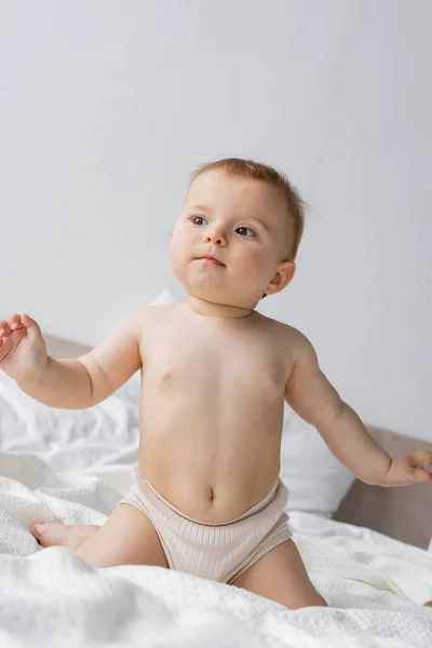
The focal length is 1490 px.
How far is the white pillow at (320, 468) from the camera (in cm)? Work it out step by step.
Edges: (289, 406), (289, 511)
True size ≈ 16.5 cm
Size in pixels = 511 - 406 = 105 px
Depth = focal length * true size / size in pixels = 1490 * 16.5 / 105 = 234.1 cm
